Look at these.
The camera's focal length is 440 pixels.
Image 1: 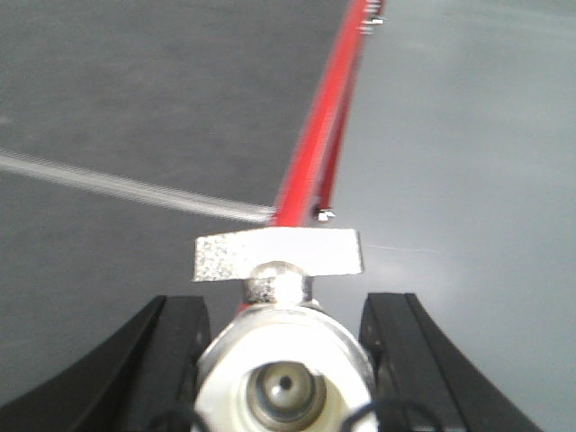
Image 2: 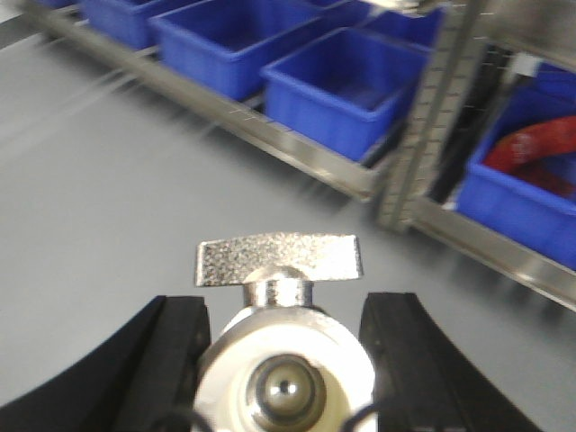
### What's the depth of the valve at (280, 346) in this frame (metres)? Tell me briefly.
The depth is 0.114 m.

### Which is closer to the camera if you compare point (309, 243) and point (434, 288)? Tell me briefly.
Should be point (309, 243).

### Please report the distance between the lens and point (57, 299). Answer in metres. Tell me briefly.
Estimated at 1.336 m.

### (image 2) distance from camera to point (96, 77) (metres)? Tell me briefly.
Approximately 1.997 m.

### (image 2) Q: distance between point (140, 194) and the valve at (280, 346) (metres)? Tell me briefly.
1.561 m

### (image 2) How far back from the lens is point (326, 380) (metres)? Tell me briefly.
About 0.123 m from the camera.

